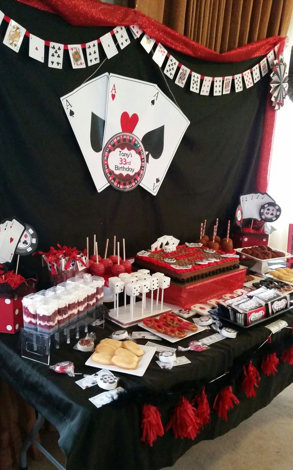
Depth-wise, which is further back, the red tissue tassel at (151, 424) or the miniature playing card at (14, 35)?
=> The miniature playing card.
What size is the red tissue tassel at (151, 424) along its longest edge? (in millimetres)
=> 114 millimetres.
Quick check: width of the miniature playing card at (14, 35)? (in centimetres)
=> 6 centimetres.
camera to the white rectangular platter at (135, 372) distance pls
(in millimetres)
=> 1434 millimetres.
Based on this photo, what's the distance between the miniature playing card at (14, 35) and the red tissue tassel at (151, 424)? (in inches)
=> 51 inches.
